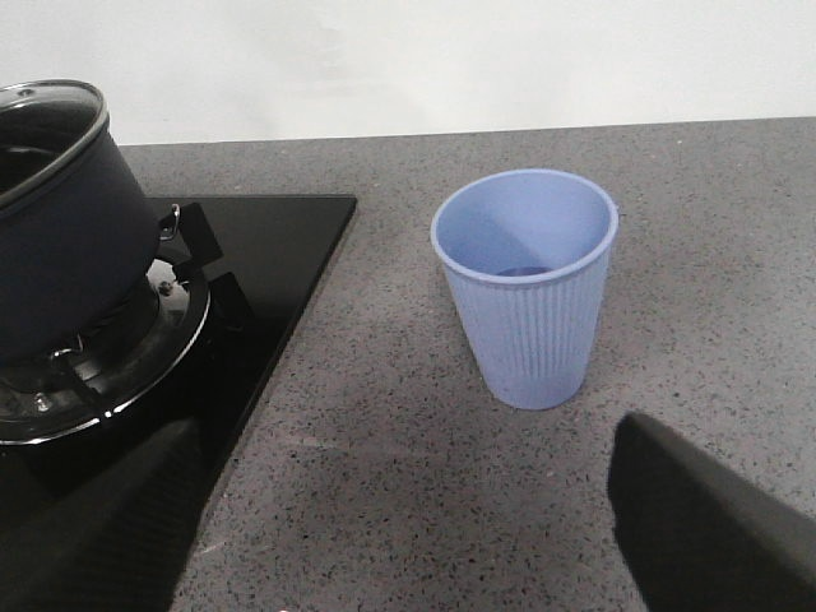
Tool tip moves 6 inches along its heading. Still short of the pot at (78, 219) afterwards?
Yes.
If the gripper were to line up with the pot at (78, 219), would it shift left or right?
Left for the pot at (78, 219).
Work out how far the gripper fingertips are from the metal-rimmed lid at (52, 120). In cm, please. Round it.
About 34 centimetres.
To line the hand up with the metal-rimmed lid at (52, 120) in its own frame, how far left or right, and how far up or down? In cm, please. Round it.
The gripper should go 20 centimetres to the left and 4 centimetres up.
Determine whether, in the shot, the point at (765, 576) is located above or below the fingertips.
The point at (765, 576) appears below the fingertips in the shot.
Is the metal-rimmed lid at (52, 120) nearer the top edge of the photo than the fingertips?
Yes.
